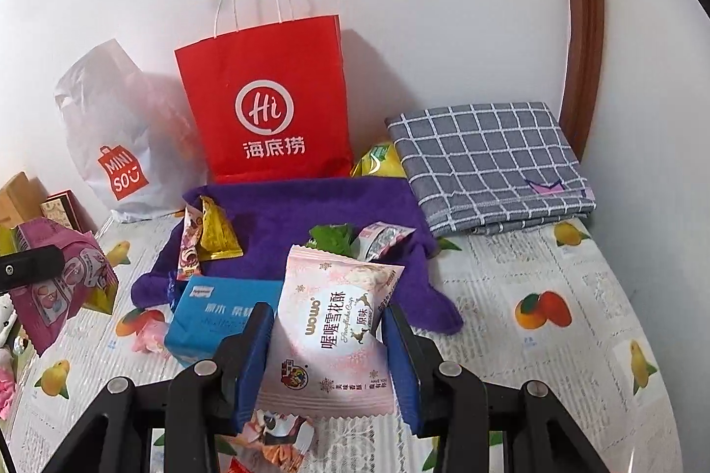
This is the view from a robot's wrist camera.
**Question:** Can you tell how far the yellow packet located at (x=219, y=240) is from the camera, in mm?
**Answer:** The yellow packet located at (x=219, y=240) sits about 383 mm away.

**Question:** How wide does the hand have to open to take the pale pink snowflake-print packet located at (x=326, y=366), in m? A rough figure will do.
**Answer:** About 0.04 m.

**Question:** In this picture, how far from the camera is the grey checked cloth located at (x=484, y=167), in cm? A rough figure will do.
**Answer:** It's roughly 42 cm from the lens.

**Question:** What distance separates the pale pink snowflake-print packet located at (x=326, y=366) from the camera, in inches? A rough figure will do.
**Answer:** Maybe 4 in.

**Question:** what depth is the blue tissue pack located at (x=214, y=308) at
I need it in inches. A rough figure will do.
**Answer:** That's 10 in.

